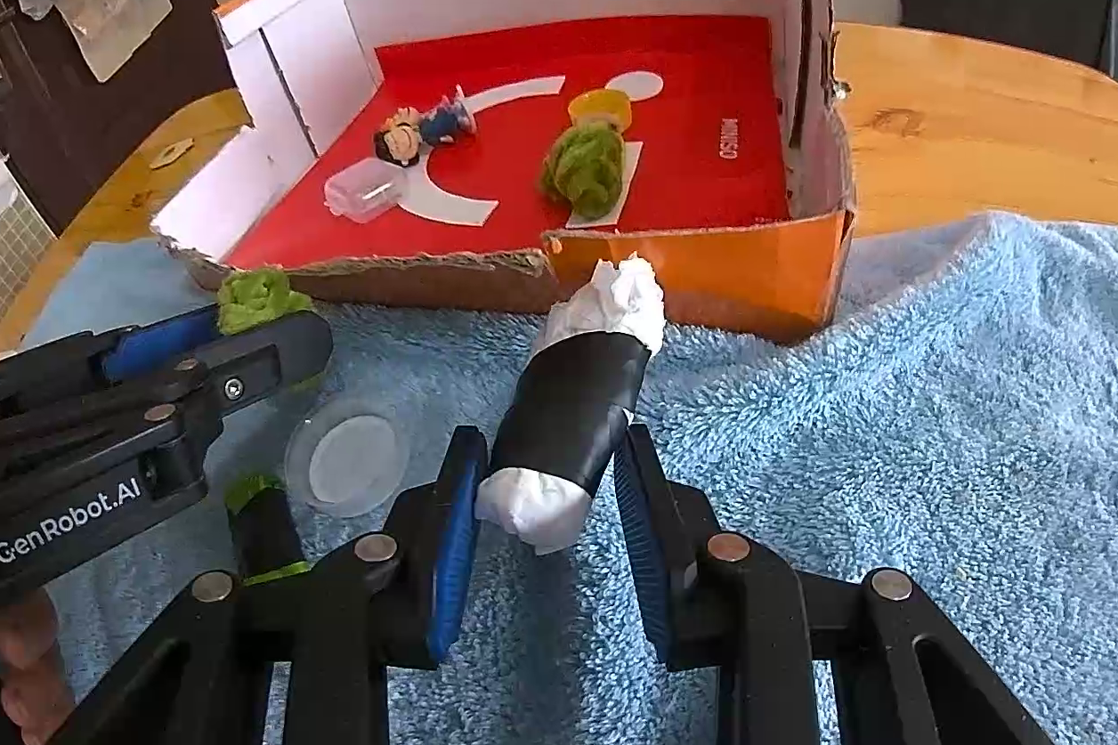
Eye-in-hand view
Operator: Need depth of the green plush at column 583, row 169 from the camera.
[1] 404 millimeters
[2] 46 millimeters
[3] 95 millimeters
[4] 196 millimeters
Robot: [4]
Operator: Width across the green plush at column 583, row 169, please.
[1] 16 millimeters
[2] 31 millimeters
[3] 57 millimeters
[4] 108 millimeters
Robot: [2]
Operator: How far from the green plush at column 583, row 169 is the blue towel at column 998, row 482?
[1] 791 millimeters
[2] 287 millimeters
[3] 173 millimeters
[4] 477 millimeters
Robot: [3]
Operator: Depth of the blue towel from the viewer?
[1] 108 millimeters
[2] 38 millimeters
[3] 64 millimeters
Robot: [1]
